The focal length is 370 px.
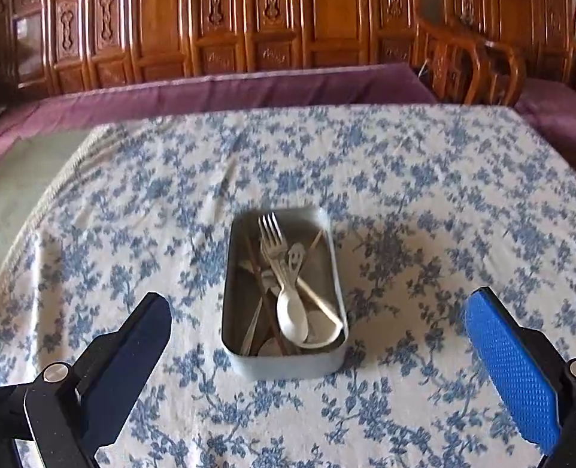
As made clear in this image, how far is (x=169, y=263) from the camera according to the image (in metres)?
0.48

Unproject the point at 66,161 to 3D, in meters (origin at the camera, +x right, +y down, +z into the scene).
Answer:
(-0.500, -0.145, 0.705)

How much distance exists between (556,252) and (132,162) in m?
0.77

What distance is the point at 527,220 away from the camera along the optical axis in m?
0.50

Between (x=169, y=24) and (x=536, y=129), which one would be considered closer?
(x=536, y=129)

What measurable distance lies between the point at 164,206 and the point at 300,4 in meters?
1.06

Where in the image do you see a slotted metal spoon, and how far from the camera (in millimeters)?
[295,262], 434 millimeters

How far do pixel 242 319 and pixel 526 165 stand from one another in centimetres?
59.9

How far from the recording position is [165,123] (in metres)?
0.79

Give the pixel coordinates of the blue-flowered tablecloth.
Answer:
(379, 166)

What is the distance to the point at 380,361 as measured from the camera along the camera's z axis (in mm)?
366

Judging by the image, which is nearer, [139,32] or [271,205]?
[271,205]

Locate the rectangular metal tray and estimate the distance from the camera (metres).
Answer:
(285,358), 0.323 metres

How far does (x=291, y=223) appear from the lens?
19.06 inches

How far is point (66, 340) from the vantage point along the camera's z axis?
39.2cm

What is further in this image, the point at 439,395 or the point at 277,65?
the point at 277,65

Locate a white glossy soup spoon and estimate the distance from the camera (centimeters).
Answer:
(293, 319), 37.2 centimeters

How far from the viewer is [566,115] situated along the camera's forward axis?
947 millimetres

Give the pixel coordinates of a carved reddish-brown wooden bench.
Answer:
[259,10]

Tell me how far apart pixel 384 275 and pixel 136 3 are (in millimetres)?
1427

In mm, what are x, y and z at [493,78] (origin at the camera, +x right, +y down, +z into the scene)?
(636, -473, 941)

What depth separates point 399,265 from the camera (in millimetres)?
460
